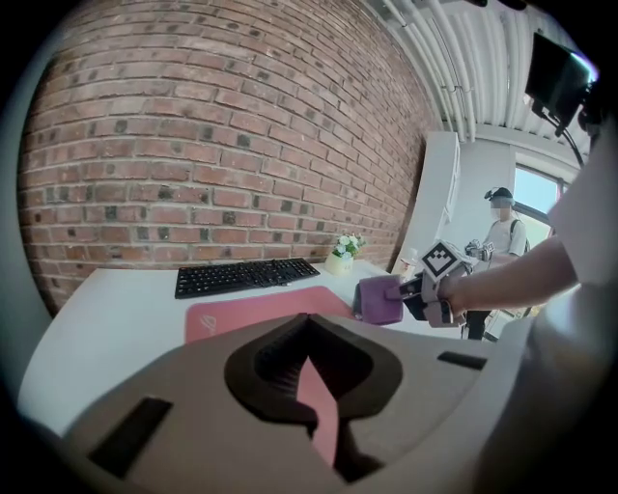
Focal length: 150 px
| estimated depth of point (213, 301) | 30.0 centimeters |
| nearer item, point (353, 230) vs point (362, 301) | Point (362, 301) |
| distance camera to the cloth | 34.0 centimeters |
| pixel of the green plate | Not in view |
